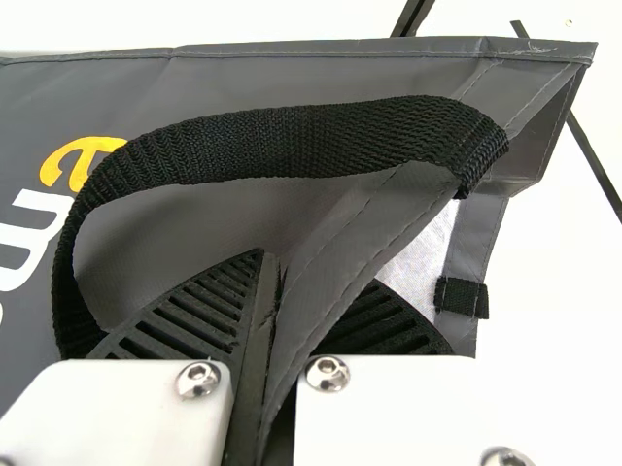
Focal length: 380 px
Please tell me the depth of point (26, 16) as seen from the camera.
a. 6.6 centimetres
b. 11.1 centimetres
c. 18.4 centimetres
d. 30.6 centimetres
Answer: d. 30.6 centimetres
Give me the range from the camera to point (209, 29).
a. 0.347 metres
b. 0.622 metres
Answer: a. 0.347 metres
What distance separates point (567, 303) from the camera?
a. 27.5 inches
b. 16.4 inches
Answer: b. 16.4 inches
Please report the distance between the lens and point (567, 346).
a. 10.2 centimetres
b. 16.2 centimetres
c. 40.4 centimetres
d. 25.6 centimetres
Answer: c. 40.4 centimetres
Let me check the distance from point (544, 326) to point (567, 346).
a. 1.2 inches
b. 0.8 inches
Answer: a. 1.2 inches
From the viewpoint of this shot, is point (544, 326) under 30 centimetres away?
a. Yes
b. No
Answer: b. No
